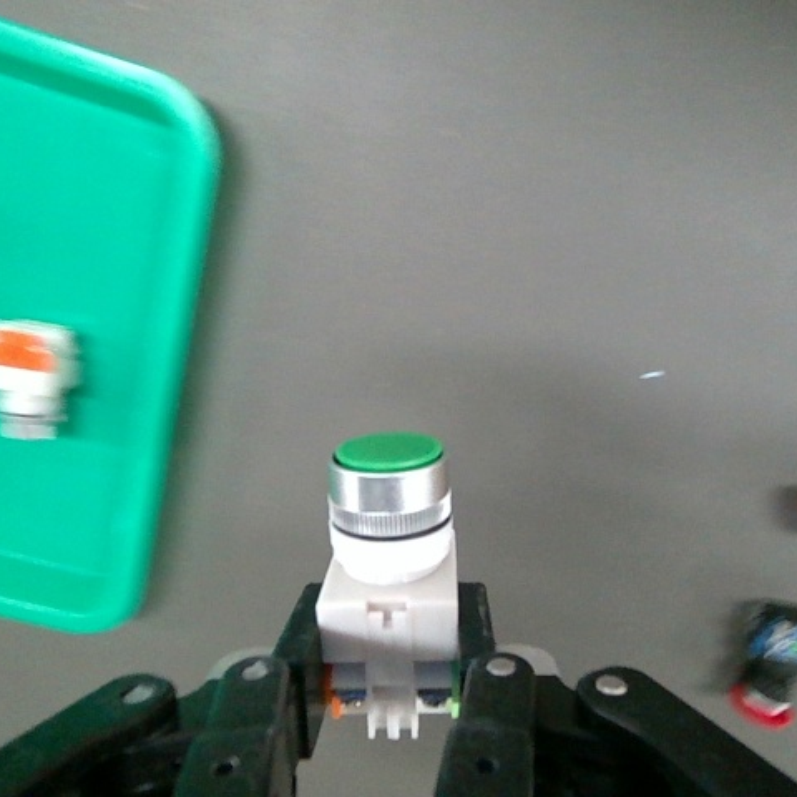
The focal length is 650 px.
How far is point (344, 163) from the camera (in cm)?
34.1
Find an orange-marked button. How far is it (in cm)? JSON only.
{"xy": [22, 376], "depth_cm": 34.4}
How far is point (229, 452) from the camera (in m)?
0.392
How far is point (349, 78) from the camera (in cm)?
32.8
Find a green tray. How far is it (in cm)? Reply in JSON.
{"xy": [34, 299], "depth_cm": 36.1}
